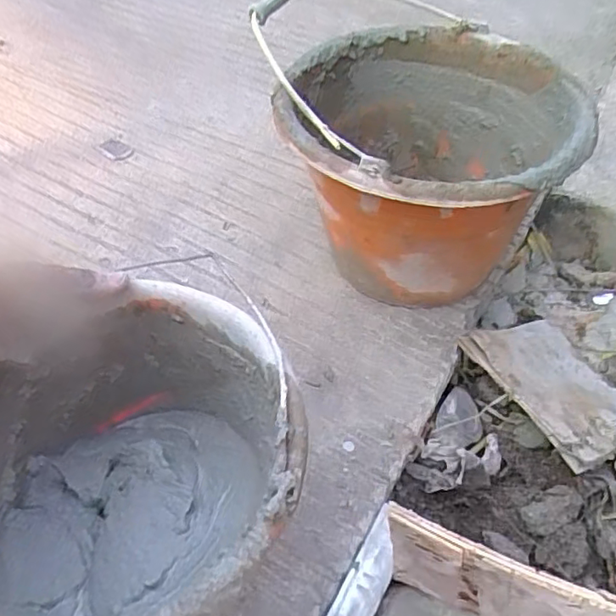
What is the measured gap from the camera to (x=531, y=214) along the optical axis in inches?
27.28

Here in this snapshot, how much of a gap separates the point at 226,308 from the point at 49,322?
12.2cm

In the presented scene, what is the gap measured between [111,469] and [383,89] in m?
0.472

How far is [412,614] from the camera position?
413mm

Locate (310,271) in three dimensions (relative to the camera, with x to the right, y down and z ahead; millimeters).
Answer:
(3, -41, 640)

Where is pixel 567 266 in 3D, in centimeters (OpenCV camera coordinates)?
(35.2, -5.6, 76.0)

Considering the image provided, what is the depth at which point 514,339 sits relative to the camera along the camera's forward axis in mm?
592

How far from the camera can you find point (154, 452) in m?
0.430

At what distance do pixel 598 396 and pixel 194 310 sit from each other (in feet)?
1.376

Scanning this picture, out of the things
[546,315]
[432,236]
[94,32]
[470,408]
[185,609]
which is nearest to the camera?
[185,609]

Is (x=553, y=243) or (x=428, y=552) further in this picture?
(x=553, y=243)

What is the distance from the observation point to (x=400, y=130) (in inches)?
25.67

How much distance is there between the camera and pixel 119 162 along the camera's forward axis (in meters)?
0.779

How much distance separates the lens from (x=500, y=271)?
63.8 cm

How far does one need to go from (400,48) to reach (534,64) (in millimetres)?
141

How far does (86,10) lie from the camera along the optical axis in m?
1.117

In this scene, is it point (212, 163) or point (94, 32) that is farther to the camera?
point (94, 32)

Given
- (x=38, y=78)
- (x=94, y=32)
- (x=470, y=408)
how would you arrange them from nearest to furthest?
(x=470, y=408), (x=38, y=78), (x=94, y=32)

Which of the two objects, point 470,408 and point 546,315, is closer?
point 470,408

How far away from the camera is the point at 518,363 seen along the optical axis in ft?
1.848

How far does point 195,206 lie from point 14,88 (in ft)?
1.390

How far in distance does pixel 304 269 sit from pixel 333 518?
0.917ft

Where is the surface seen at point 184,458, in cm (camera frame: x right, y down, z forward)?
(-9.5, 11.6, 44.9)
